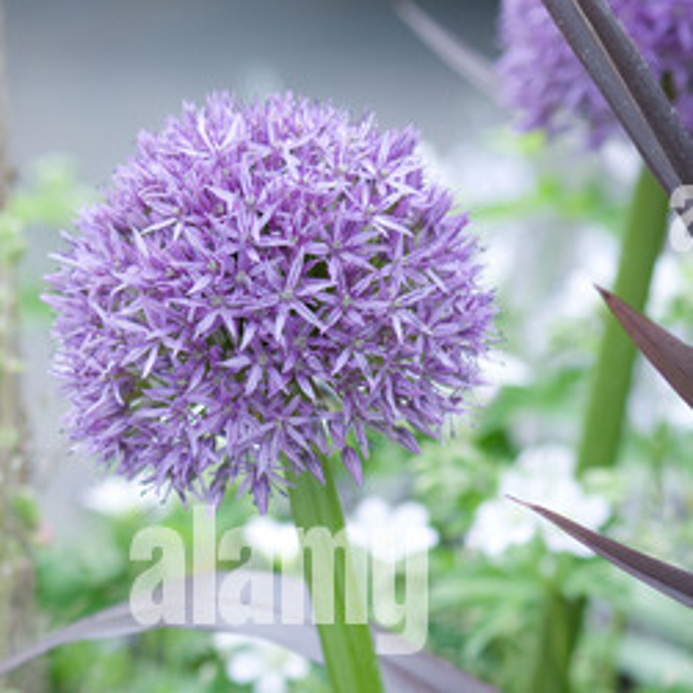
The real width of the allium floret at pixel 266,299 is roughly 11.5 centimeters.
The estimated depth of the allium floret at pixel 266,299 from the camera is 52.5 centimeters.
